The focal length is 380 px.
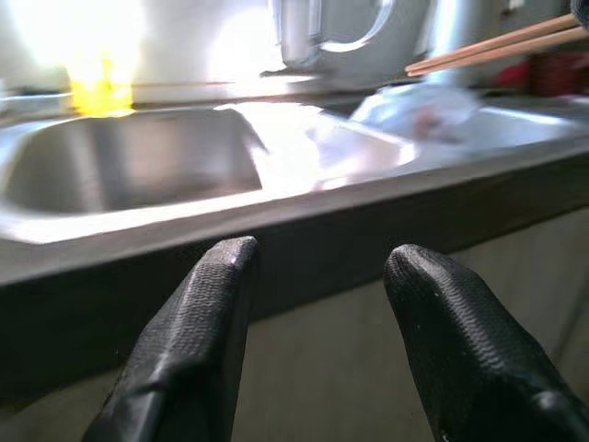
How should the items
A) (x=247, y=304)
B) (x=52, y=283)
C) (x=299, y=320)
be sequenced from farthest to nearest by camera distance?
1. (x=299, y=320)
2. (x=52, y=283)
3. (x=247, y=304)

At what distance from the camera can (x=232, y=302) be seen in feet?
0.226

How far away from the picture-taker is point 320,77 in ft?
2.456

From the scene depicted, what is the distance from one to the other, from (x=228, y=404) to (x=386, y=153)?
0.502 meters

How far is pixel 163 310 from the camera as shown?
0.068m

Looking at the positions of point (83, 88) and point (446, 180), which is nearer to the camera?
point (446, 180)

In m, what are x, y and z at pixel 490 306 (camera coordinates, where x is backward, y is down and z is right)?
(-0.068, 0.016, 0.035)

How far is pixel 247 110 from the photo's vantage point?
73.0cm

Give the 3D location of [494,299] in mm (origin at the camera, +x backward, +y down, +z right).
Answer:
(-71, 16, 37)

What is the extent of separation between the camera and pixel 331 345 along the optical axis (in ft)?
1.232

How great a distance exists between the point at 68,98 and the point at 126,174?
0.143 meters

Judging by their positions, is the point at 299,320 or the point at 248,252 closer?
the point at 248,252

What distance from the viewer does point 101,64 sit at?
58.9 centimetres

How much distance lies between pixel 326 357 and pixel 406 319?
0.314 m

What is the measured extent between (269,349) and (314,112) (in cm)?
47.1

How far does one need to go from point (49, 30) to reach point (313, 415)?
697 mm

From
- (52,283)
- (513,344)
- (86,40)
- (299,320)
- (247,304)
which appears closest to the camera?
(513,344)

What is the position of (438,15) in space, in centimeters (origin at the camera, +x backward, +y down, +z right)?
(-85.2, -46.2, 31.6)

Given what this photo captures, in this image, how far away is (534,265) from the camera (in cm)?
52.5

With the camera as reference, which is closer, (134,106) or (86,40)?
(86,40)

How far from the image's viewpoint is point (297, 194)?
0.995ft

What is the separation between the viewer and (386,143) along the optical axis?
0.534 meters
